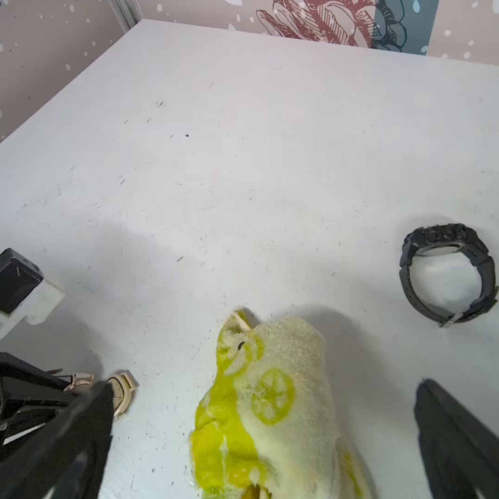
Along the gripper's own up/down axis, how far is the crumpled yellow-green cloth near (270, 401) from the gripper's pointing line? I need it in centimetres. Answer in JSON. Positive means down.
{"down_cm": 9.4}
